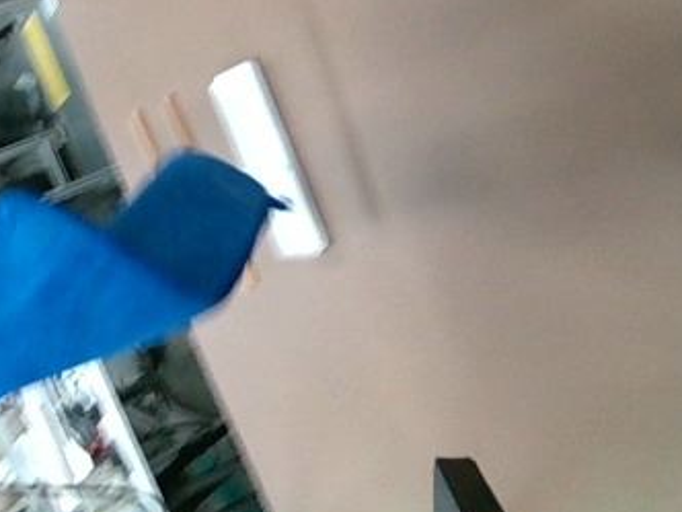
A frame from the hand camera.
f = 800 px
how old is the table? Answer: can't tell from the photo
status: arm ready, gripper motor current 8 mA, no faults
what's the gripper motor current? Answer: 8 mA
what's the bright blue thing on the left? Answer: it looks like a piece of cloth, maybe a towel.
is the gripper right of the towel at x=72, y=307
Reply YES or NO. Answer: YES
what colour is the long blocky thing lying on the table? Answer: it's white.
